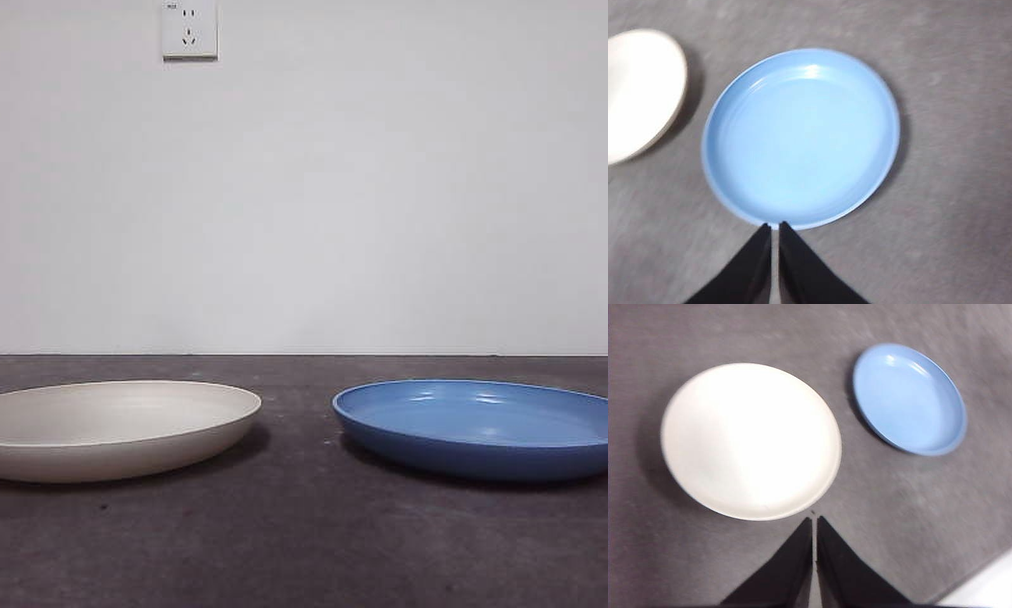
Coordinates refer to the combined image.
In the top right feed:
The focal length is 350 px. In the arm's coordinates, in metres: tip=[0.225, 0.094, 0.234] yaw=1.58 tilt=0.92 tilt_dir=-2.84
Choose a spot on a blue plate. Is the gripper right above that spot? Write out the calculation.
Blue plate: pixel (801, 135)
Spot straight below the gripper: (859, 298)
Gap right in the picture: about -0.041 m
Gap up in the picture: about 0.158 m
Picture right, in the arm's axes = (cos(yaw), sin(yaw)) = (cos(1.58), sin(1.58)) = (-0.009, 1.000)
Picture up, in the arm's axes = (-sin(yaw), cos(yaw)) = (-1.000, -0.009)
Move = gap right * picture right + gap up * picture up = -0.041 * (-0.009, 1.000) + 0.158 * (-1.000, -0.009) = (-0.158, -0.042) m
Goal = tip + move = (0.225, 0.094) + (-0.158, -0.042) = (0.067, 0.052) m
Length of the move = sqrt((-0.158)^2 + (-0.042)^2) = 0.163 m
Lined up (within 0.02 m)? 0.163 >= 0.02, so no
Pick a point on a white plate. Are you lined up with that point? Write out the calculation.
White plate: pixel (618, 96)
Spot straight below the gripper: (859, 298)
Gap right in the picture: about -0.289 m
Gap up in the picture: about 0.255 m
Picture right, in the arm's axes = (cos(yaw), sin(yaw)) = (cos(1.58), sin(1.58)) = (-0.009, 1.000)
Picture up, in the arm's axes = (-sin(yaw), cos(yaw)) = (-1.000, -0.009)
Move = gap right * picture right + gap up * picture up = -0.289 * (-0.009, 1.000) + 0.255 * (-1.000, -0.009) = (-0.252, -0.291) m
Goal = tip + move = (0.225, 0.094) + (-0.252, -0.291) = (-0.027, -0.197) m
Length of the move = sqrt((-0.252)^2 + (-0.291)^2) = 0.385 m
Lined up (within 0.02 m)? 0.385 >= 0.02, so no
